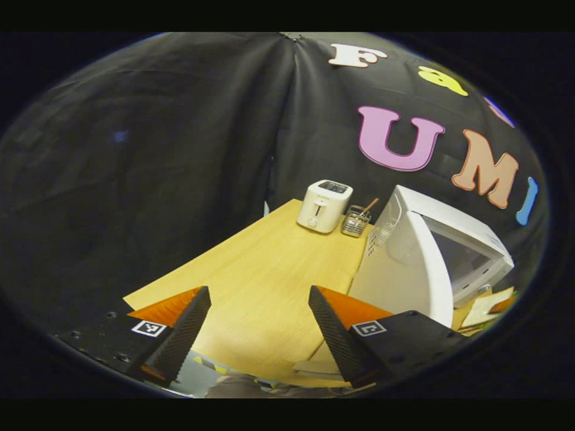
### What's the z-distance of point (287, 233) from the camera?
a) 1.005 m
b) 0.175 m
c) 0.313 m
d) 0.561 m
d)

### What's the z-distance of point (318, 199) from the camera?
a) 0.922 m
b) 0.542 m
b)

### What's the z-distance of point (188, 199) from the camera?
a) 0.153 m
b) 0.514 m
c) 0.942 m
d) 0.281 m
b)

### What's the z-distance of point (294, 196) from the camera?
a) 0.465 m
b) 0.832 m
b)

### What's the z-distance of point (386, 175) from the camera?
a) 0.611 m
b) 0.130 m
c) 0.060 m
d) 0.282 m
a)

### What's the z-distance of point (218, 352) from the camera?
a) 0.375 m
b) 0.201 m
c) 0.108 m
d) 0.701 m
b)

